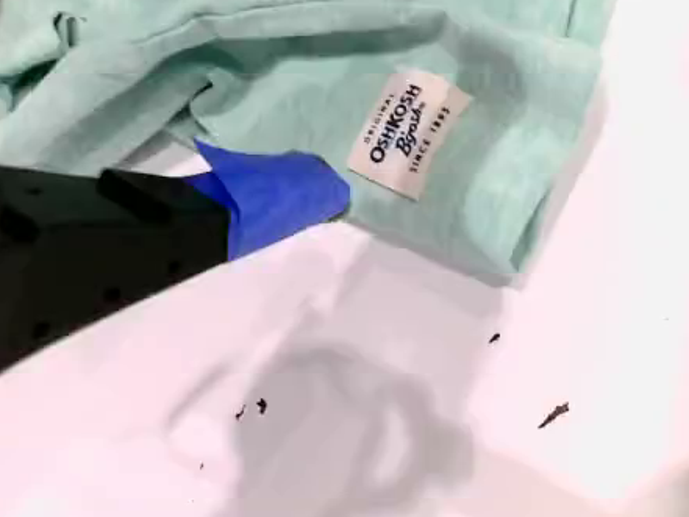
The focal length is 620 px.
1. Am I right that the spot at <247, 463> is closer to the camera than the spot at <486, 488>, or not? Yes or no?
No.
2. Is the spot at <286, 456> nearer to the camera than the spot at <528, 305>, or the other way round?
The spot at <528, 305>.
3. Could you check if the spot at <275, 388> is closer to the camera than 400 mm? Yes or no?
Yes.
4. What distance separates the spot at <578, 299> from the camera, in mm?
Around 109 mm.
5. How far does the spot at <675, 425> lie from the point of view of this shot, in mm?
Around 98 mm.
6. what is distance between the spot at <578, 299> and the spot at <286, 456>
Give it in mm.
Around 82 mm.
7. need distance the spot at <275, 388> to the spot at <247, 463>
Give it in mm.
Around 23 mm.
